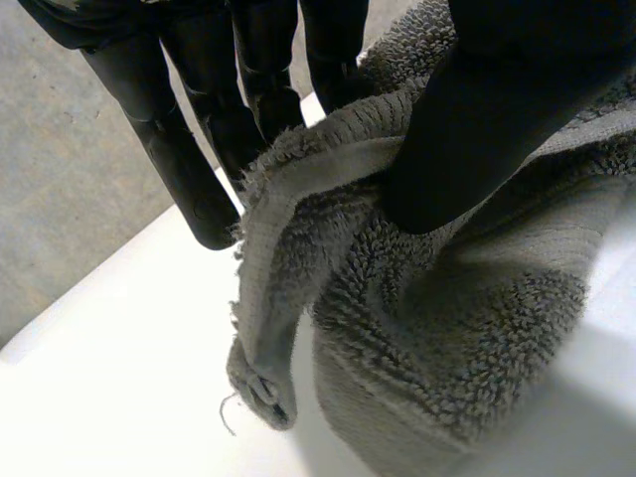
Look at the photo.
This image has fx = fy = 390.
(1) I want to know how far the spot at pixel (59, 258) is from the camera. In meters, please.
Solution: approximately 0.530m
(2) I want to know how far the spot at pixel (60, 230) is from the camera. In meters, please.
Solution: approximately 0.522m
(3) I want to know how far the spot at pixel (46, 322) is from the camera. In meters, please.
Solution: approximately 0.471m
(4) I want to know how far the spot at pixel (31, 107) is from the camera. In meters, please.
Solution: approximately 0.476m
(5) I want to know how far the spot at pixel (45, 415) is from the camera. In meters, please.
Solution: approximately 0.259m
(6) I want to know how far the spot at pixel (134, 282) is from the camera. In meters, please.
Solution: approximately 0.371m
